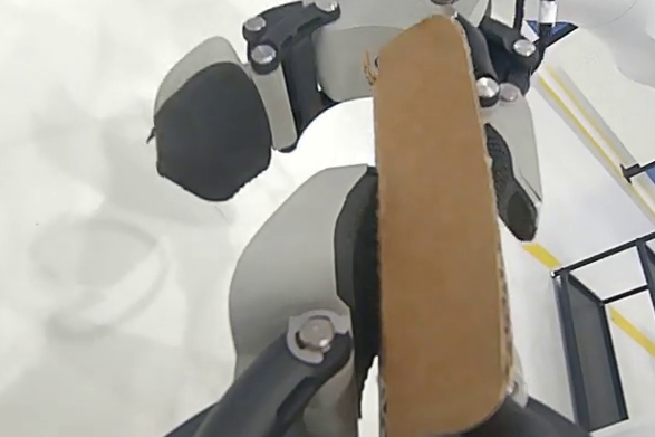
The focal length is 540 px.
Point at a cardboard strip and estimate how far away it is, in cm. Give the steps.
Position in the image: (434, 240)
Edge pixels: (378, 257), (501, 252)
Apparent size = √((501 - 378)² + (257 - 252)²) = 123 px
Actual size ≈ 2.3 cm
Depth = focal length · actual size / apparent size = 540 · 2.3 / 123 = 10.1 cm
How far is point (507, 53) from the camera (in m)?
0.202
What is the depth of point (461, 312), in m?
0.092
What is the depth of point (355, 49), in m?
0.199
